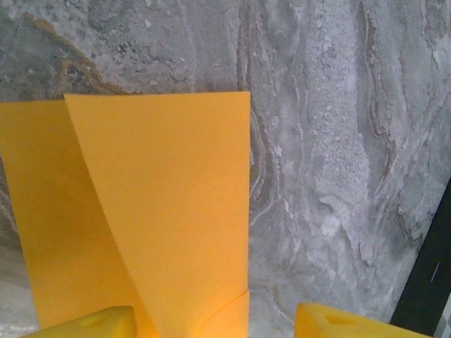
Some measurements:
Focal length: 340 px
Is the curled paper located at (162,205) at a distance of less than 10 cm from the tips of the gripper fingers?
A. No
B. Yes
B
